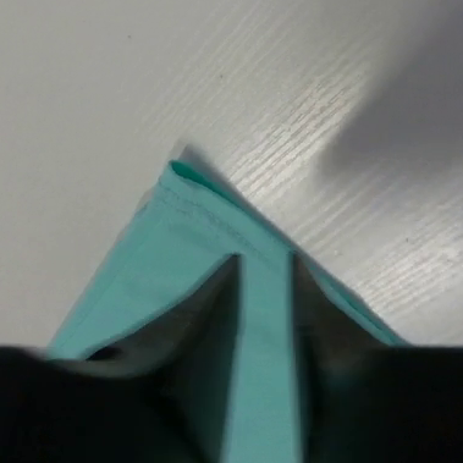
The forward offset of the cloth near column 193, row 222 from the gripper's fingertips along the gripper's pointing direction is 0.043m.
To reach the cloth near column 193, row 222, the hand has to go left.
